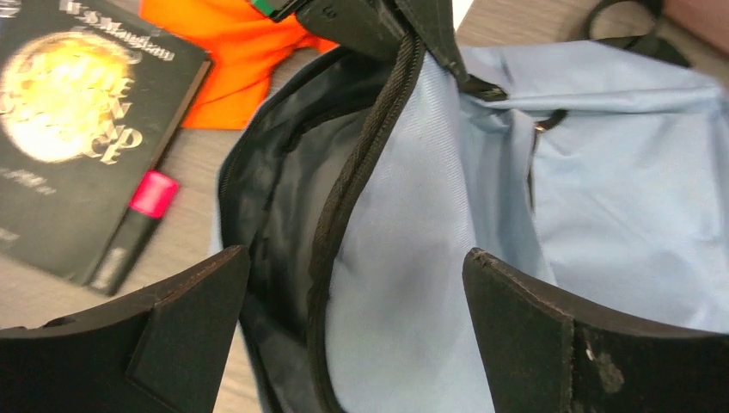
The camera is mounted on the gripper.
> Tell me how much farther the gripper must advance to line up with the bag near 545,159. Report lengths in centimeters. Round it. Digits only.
14
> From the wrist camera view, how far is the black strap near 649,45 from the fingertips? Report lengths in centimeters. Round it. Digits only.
36
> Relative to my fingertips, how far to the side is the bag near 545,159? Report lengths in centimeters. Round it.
right 15
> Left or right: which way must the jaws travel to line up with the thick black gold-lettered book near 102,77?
left
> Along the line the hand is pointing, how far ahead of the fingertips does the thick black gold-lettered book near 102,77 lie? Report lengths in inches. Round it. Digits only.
8
